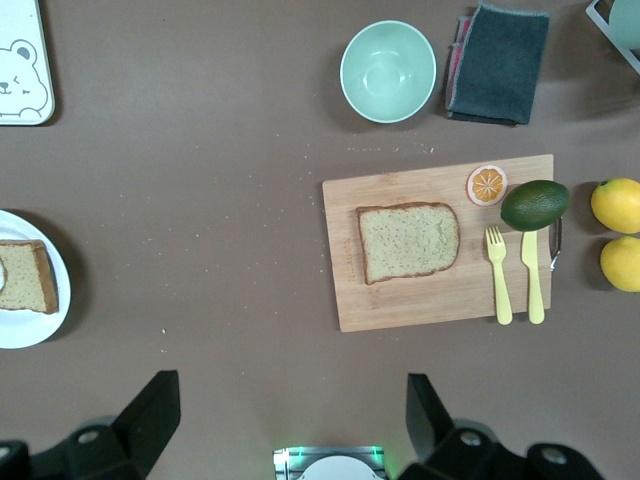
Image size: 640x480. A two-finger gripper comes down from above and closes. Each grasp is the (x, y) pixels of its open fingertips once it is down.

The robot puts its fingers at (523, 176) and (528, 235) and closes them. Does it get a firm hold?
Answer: Yes

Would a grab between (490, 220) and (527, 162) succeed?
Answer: No

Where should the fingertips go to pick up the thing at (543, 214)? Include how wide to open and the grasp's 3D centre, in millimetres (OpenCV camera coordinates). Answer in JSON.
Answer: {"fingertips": [[517, 236], [544, 173]], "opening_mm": 90, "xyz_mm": [284, -50, 524]}

